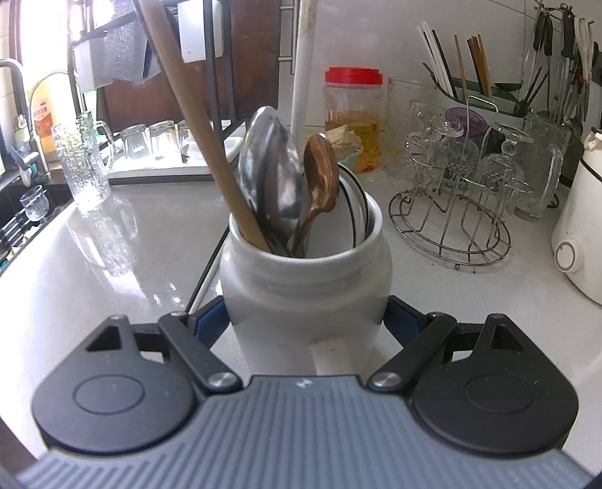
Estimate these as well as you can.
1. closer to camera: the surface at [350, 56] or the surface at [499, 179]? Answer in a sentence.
It looks like the surface at [499, 179] is nearer.
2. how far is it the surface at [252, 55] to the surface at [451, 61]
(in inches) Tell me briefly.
Looks like 13.8 in.
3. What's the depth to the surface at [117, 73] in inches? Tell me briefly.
Roughly 12.6 in from the viewpoint.
